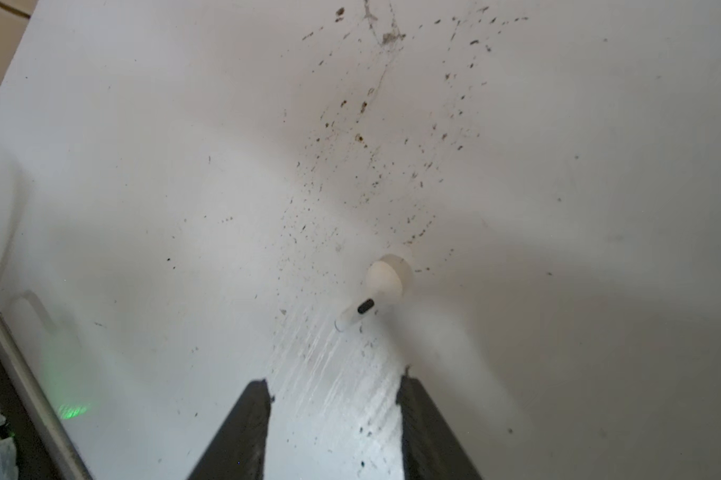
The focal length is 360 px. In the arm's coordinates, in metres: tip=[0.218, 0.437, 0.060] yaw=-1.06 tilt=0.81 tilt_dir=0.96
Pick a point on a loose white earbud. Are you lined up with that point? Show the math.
Loose white earbud: pixel (381, 288)
Where the gripper would land if it went straight down: (383, 365)
Offset right in the picture ≈ 0.002 m
Offset up in the picture ≈ 0.028 m
Picture right, in the arm's axes = (cos(yaw), sin(yaw)) = (cos(-1.06), sin(-1.06)) = (0.489, -0.872)
Picture up, in the arm's axes = (-sin(yaw), cos(yaw)) = (0.872, 0.489)
Move = offset right * picture right + offset up * picture up = 0.002 * (0.489, -0.872) + 0.028 * (0.872, 0.489) = (0.025, 0.012) m
New position = tip + move = (0.218, 0.437) + (0.025, 0.012) = (0.243, 0.449) m
Distance to move = sqrt(0.025^2 + 0.012^2) = 0.028 m
Lined up (within 0.02 m)? 0.028 >= 0.02, so no
